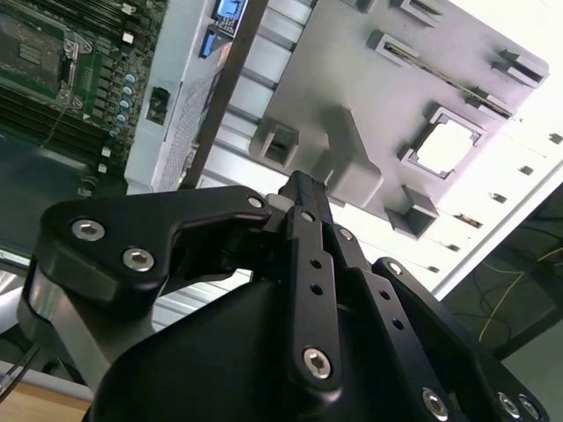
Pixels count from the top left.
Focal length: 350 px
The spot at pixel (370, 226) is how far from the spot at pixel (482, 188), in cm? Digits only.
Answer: 13.0
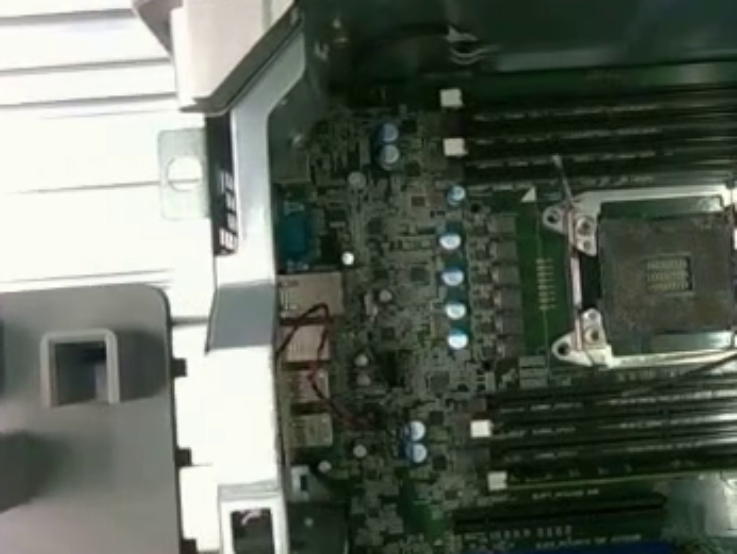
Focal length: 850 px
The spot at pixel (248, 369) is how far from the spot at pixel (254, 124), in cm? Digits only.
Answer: 6.6
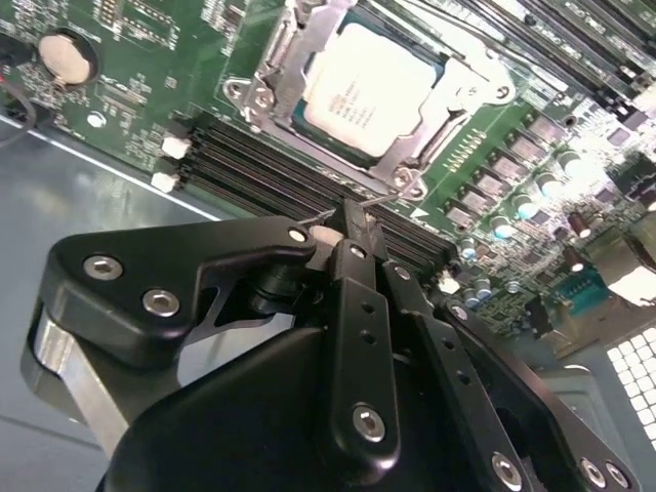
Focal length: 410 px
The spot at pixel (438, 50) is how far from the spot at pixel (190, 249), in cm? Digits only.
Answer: 12.1
